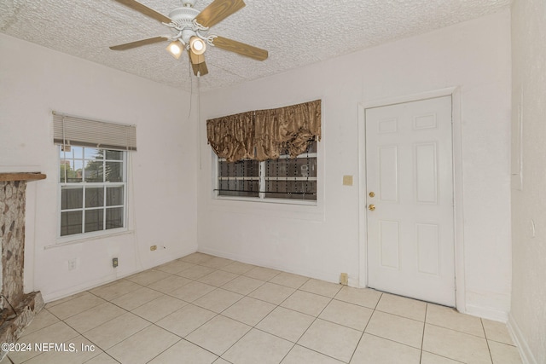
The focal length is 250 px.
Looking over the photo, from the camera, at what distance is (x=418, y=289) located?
2758 mm

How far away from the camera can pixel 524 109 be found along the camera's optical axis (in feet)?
6.31

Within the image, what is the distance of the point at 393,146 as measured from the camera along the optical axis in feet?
9.45

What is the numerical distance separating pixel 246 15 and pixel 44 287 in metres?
3.59

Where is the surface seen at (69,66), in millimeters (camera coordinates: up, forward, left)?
(1389, 3008, 2436)

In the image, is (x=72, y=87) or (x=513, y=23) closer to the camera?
(x=513, y=23)

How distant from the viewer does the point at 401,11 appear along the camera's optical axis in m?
2.30

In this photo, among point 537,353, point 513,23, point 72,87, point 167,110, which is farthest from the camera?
point 167,110

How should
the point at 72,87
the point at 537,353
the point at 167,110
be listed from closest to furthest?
1. the point at 537,353
2. the point at 72,87
3. the point at 167,110

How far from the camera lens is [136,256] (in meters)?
3.68

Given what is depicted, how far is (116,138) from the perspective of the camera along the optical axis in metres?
3.42

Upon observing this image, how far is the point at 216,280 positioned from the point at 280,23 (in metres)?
3.12

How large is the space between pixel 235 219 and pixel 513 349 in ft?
11.0

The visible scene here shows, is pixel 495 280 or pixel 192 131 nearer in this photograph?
pixel 495 280

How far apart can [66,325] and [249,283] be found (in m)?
1.87

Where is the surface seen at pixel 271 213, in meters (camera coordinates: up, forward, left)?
(-0.47, 3.74, 0.02)

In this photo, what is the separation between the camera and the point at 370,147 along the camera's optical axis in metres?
3.02

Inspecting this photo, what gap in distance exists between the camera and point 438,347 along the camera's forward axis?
2.00 metres

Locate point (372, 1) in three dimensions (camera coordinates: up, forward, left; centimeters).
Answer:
(155, 215, -85)

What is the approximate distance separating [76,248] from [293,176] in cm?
290

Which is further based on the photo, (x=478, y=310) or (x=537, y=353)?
(x=478, y=310)

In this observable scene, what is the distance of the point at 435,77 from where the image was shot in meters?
2.61

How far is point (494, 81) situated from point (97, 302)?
465cm
